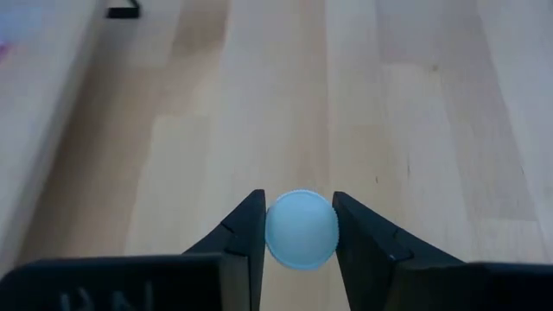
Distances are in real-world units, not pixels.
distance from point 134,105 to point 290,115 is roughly 13.0 centimetres
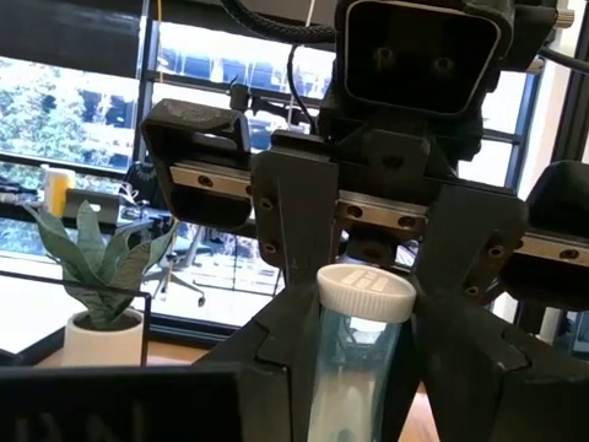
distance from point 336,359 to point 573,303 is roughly 11.2 centimetres
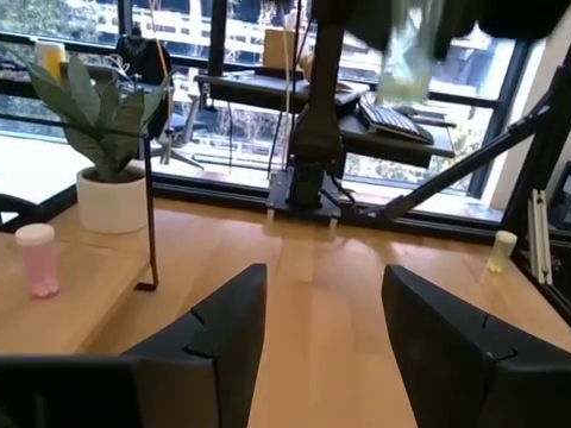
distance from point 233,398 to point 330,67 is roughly 57.1 centimetres
